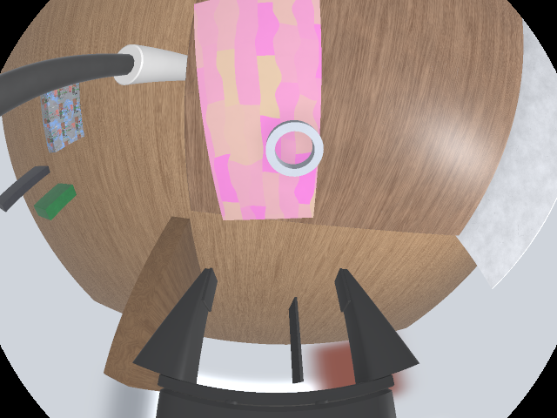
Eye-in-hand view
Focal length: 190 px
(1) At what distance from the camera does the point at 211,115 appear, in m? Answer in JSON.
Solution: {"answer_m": 0.325}
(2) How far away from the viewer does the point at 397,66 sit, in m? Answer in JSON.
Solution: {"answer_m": 0.259}
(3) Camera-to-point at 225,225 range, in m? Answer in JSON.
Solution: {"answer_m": 1.510}
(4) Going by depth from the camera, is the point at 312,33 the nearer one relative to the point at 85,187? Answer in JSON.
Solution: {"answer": true}
